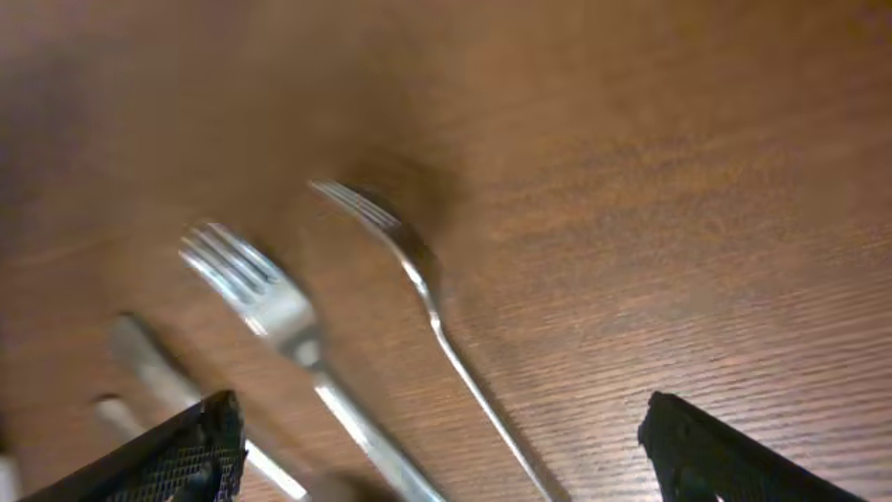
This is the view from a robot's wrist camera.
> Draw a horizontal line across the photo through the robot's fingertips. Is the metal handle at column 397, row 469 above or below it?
Below.
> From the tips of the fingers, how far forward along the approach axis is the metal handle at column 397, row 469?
Approx. 2.6 inches.
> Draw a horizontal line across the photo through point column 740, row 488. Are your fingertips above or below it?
Above.
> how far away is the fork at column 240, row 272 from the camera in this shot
Approx. 8.0 inches.
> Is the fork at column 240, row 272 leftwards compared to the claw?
Yes.
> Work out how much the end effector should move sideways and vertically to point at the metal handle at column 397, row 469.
Left 0.8 inches, down 3.8 inches.
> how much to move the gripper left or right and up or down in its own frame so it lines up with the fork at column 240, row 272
Left 3.6 inches, down 0.9 inches.
